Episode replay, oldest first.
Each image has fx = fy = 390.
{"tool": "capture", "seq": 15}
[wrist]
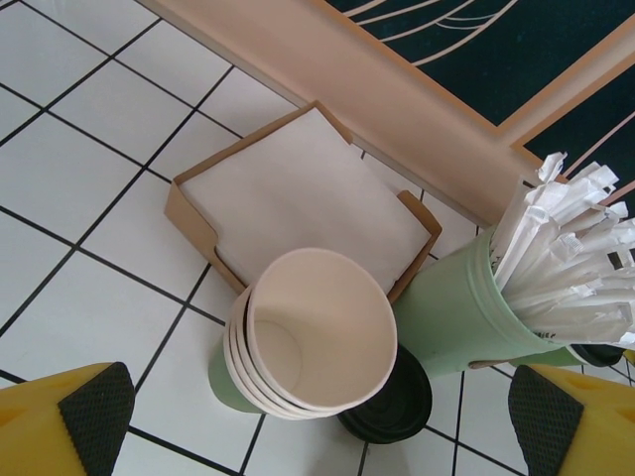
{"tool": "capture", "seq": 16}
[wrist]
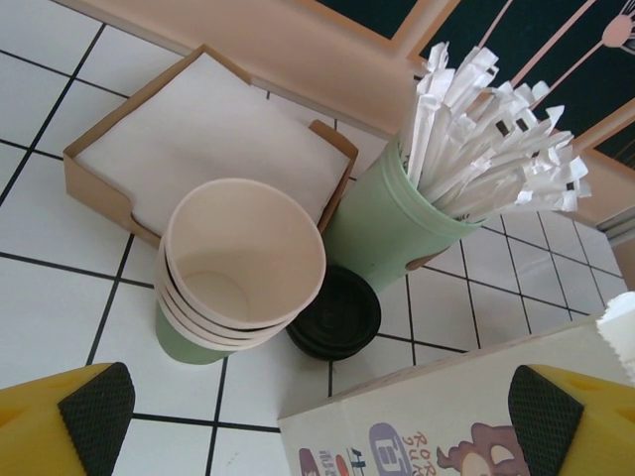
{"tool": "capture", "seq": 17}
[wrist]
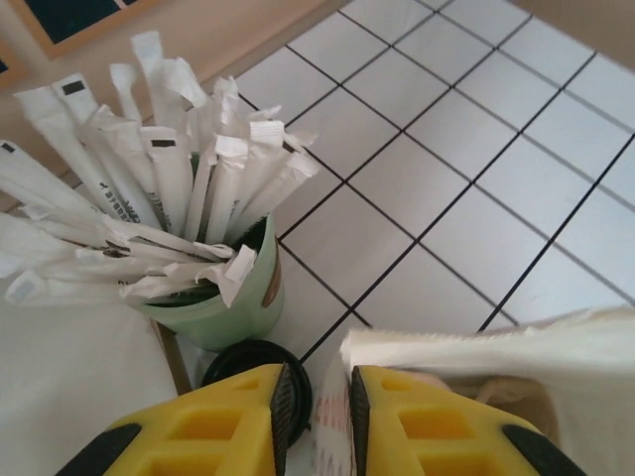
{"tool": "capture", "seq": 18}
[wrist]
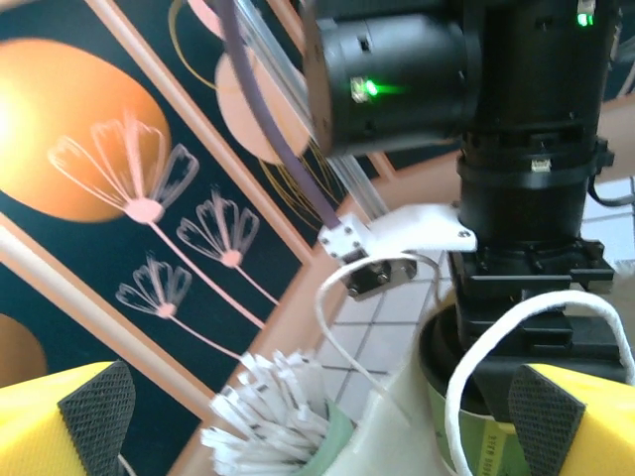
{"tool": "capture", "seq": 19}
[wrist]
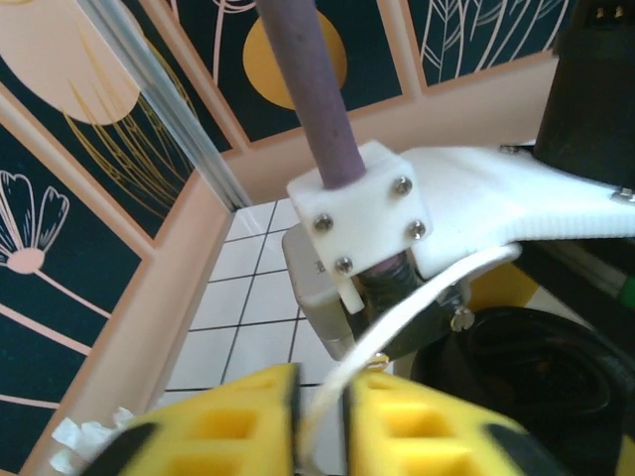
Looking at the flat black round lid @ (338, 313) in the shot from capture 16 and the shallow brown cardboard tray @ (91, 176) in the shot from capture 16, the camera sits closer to the shallow brown cardboard tray.
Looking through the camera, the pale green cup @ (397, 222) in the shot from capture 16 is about 12.7 inches away.
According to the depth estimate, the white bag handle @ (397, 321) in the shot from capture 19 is 3.1 inches from the camera.
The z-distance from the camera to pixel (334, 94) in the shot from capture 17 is 18.9 inches.
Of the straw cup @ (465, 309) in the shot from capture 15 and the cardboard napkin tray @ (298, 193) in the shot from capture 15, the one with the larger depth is the cardboard napkin tray.
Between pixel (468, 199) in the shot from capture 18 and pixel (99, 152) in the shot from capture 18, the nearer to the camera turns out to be pixel (468, 199) in the shot from capture 18.
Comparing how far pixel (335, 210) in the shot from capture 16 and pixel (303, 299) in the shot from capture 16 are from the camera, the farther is pixel (335, 210) in the shot from capture 16.
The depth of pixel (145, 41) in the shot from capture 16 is 18.0 inches.
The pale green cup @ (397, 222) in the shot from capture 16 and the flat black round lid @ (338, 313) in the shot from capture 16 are 4.3 inches apart.
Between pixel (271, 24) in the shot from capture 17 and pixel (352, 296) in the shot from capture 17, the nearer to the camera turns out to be pixel (352, 296) in the shot from capture 17.
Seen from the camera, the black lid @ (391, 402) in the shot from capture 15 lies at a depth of 13.8 inches.
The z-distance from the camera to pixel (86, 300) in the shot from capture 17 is 7.1 inches.
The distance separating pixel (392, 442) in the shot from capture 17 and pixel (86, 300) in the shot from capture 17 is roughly 6.6 inches.
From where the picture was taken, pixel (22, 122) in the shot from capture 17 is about 14.6 inches away.
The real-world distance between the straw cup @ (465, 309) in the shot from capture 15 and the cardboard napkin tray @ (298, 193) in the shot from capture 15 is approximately 7.3 inches.
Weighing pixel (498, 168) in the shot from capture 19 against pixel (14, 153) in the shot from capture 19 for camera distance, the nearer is pixel (498, 168) in the shot from capture 19.
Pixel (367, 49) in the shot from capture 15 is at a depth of 18.2 inches.
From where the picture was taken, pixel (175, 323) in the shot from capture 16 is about 8.8 inches away.
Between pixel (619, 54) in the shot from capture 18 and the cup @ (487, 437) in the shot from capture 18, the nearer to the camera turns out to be the cup @ (487, 437) in the shot from capture 18.
